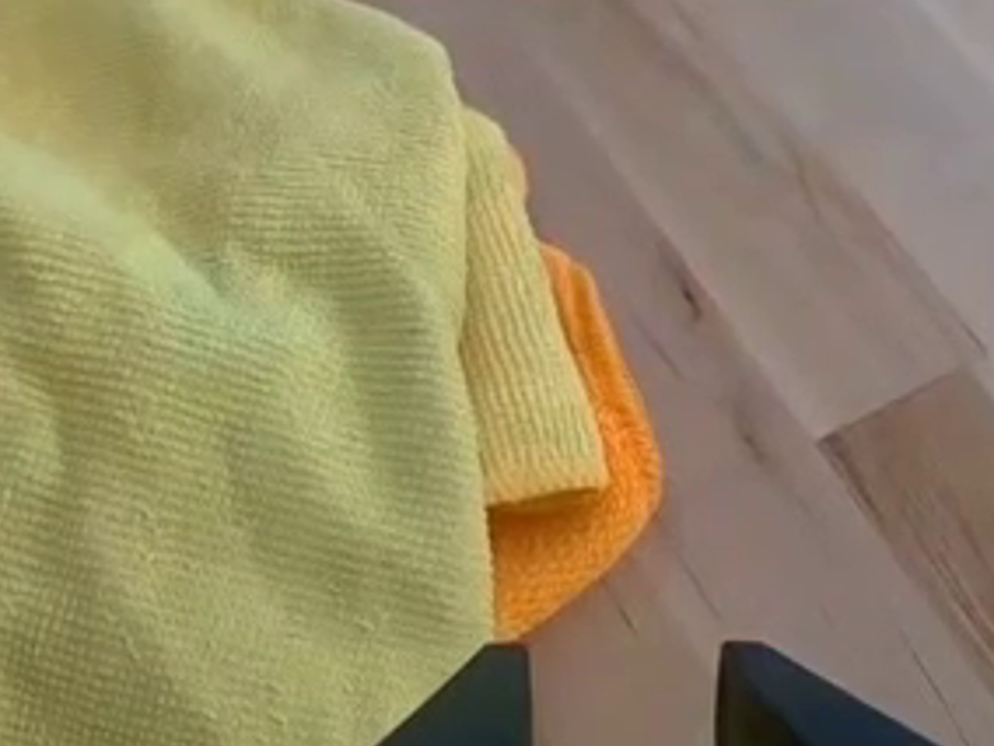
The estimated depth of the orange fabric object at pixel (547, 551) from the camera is 8 inches.
